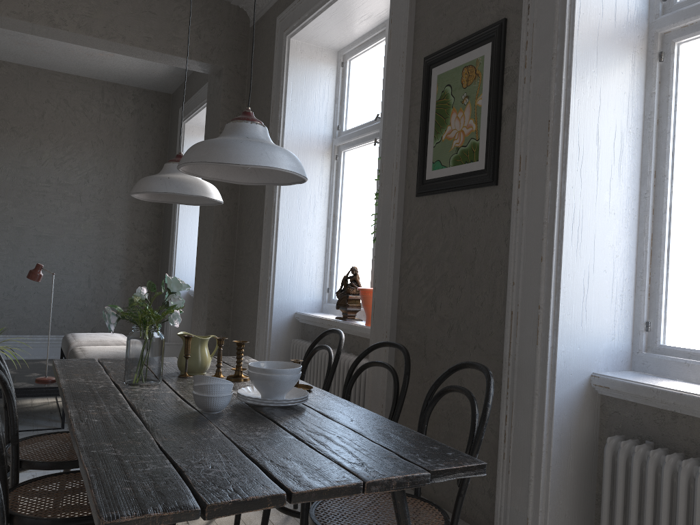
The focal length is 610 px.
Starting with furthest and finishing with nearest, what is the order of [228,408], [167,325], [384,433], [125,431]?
1. [167,325]
2. [228,408]
3. [384,433]
4. [125,431]

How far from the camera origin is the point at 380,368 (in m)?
2.79

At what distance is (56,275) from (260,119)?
3.86 meters

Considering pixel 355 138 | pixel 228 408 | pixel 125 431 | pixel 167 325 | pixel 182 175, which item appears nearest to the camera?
pixel 125 431

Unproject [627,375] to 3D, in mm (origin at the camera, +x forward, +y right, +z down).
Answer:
(1977, 820, 369)

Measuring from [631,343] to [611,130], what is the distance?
736mm

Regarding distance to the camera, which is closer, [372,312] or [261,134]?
[261,134]

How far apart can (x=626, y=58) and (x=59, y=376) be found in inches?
93.3

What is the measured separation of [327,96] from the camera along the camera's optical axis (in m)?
4.27

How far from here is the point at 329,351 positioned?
2.82 m

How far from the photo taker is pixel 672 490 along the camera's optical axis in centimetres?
171

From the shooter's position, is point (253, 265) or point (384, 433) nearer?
point (384, 433)

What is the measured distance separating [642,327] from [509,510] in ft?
2.52

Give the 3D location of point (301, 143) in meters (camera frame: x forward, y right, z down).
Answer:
(4.18, -0.52, -0.82)

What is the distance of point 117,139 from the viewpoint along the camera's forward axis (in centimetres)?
725

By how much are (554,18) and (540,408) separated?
1.27 m

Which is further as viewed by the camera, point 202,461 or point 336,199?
point 336,199

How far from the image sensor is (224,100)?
4.82 metres

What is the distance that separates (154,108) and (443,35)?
5.82 m

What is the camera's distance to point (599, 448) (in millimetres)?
2019

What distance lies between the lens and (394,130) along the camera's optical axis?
2.82 m

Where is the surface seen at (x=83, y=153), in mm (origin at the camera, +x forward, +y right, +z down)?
(7062, -3411, -1272)

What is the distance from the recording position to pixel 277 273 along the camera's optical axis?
410 cm
